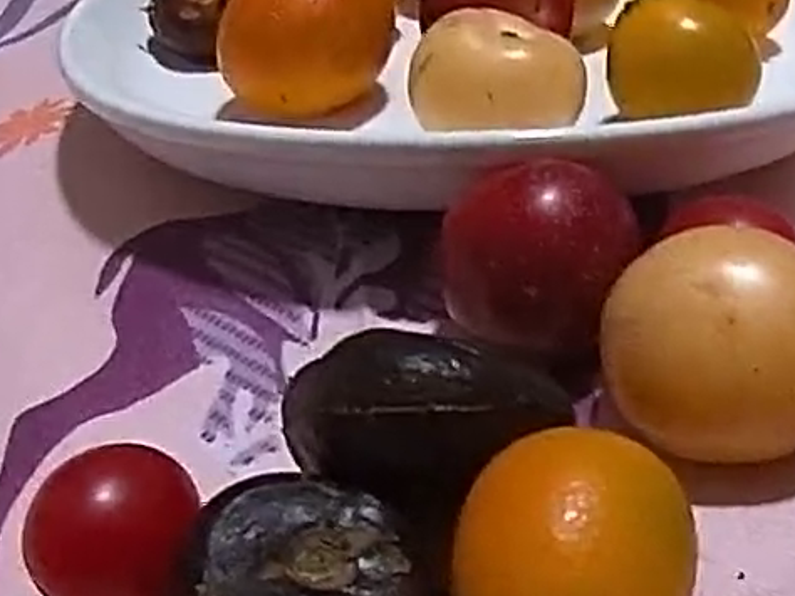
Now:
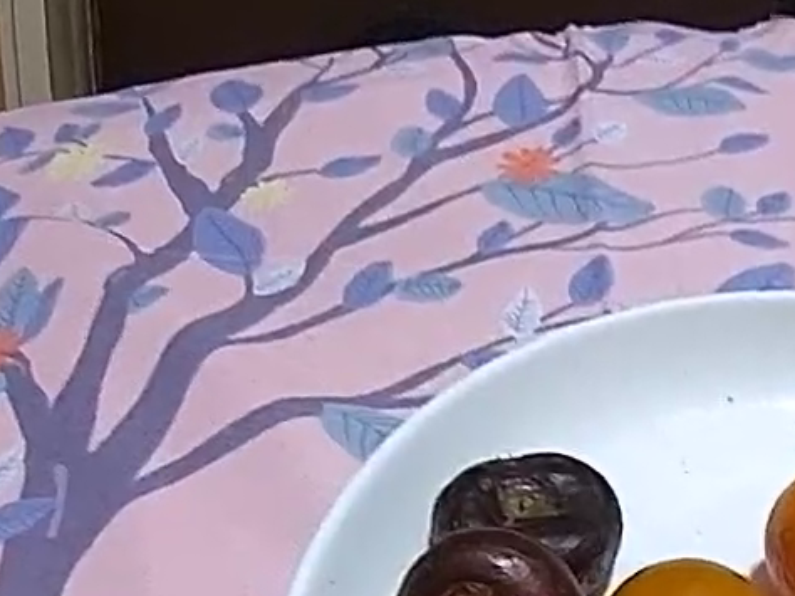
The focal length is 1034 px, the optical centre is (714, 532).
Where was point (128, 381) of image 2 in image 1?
out of view
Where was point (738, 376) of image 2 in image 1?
out of view
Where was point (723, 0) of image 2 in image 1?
out of view
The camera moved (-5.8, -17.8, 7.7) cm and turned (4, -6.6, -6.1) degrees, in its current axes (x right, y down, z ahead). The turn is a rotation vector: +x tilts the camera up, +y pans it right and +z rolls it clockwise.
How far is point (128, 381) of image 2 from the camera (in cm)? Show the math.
Same point in image 1: out of view, so can't triangulate
Estimated depth: about 28.7 cm
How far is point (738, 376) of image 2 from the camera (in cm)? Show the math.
Same point in image 1: out of view, so can't triangulate
Estimated depth: about 28.7 cm
